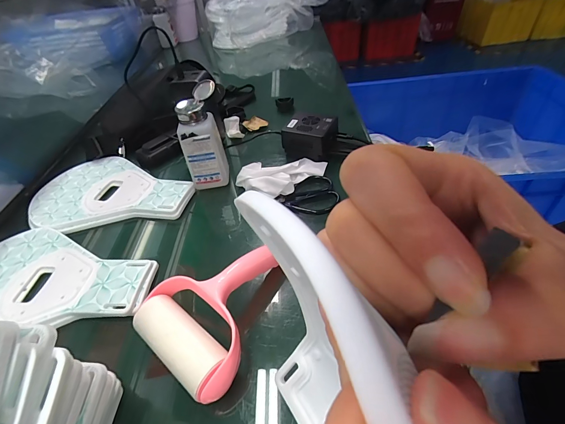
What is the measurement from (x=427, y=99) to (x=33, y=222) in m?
0.94

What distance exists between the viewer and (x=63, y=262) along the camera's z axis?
382 mm

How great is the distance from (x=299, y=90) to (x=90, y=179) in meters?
0.95

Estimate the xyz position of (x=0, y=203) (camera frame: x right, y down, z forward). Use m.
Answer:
(-0.461, -0.014, 0.490)

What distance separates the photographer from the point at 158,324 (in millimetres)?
274

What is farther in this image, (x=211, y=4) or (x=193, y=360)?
(x=211, y=4)

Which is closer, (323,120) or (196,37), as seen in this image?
(323,120)

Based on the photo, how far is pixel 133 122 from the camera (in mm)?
617

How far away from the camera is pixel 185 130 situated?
0.41 meters

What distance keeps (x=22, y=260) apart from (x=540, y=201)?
0.83 m

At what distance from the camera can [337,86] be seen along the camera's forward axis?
127.4 centimetres

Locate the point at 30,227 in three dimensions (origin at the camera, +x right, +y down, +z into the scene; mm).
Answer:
(-369, 23, 438)

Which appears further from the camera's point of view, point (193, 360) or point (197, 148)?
point (197, 148)

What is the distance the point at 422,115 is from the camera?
88.1 cm

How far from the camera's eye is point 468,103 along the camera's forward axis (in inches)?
33.39

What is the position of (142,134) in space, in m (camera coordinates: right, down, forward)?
(-0.288, -0.161, 0.617)

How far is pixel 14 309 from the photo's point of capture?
0.34 metres

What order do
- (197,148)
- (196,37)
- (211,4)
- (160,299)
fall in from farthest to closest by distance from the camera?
(196,37) > (211,4) > (197,148) > (160,299)

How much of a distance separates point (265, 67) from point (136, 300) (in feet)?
3.46

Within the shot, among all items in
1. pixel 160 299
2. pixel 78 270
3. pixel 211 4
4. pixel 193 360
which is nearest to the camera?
pixel 193 360

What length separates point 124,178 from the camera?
506 mm

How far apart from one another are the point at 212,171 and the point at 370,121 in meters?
0.62

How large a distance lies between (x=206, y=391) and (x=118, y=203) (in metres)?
0.33
